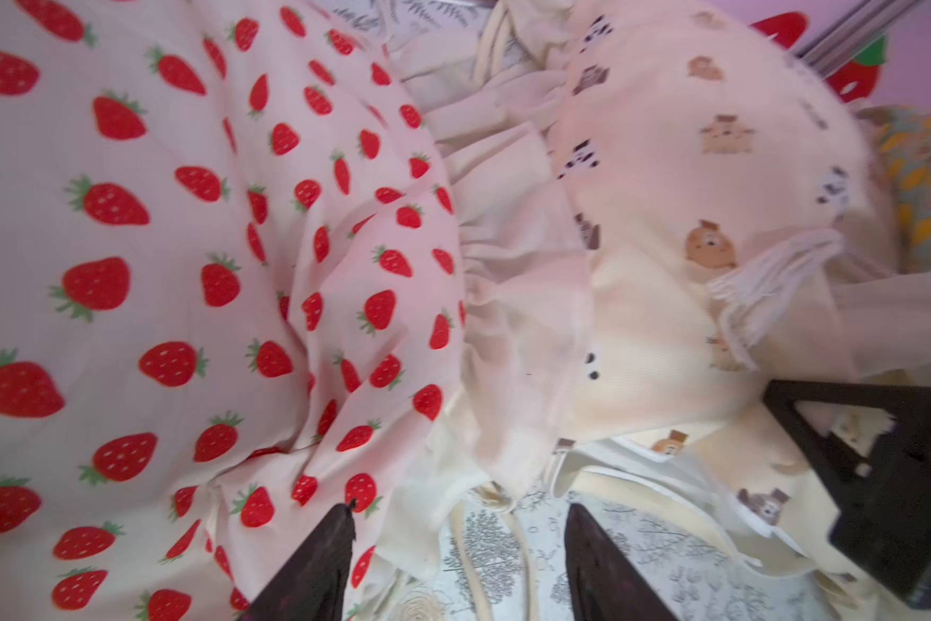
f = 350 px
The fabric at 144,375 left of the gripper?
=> yes
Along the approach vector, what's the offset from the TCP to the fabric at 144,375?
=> About 4.2 cm along the axis.
